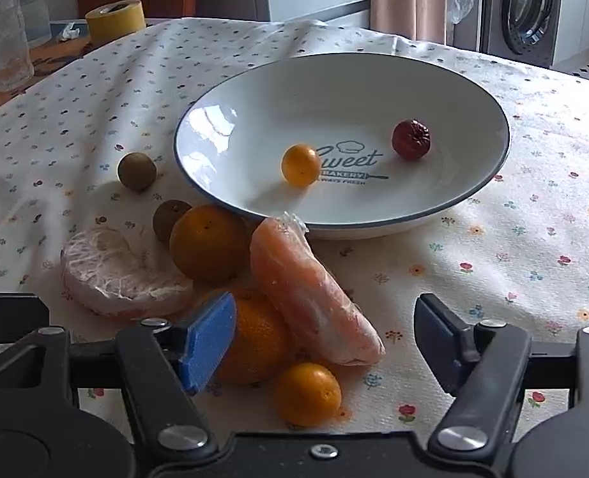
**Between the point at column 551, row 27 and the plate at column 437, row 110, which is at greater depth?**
point at column 551, row 27

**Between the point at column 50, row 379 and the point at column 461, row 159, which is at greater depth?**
point at column 461, row 159

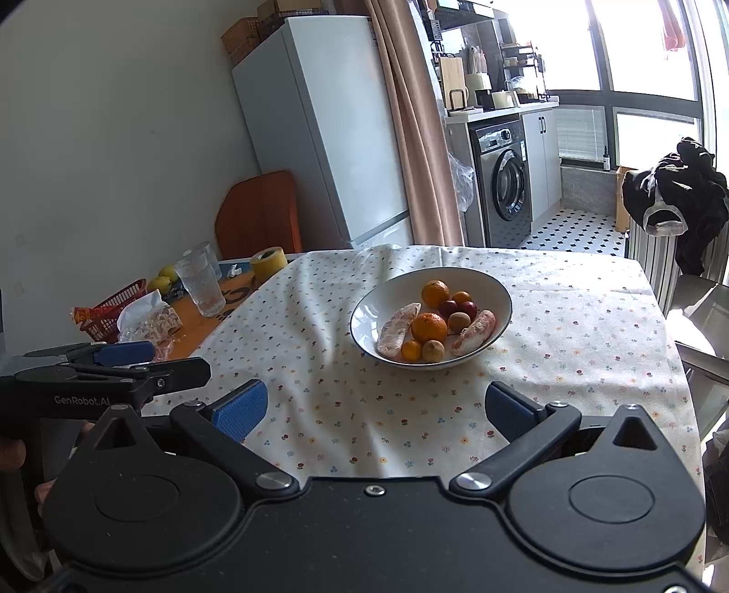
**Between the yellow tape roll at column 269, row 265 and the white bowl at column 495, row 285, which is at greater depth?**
yellow tape roll

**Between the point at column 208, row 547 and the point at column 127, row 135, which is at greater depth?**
point at column 127, row 135

